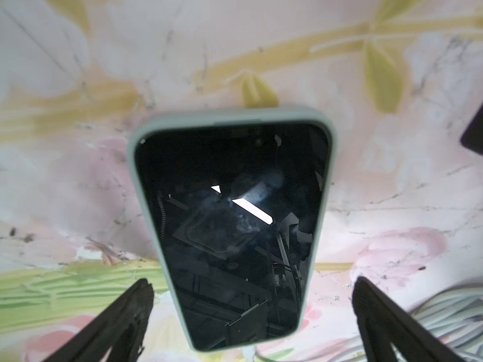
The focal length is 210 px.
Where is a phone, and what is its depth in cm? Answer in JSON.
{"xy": [230, 172], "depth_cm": 8.2}
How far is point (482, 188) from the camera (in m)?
0.121
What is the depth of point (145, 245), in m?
0.101
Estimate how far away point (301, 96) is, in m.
0.078
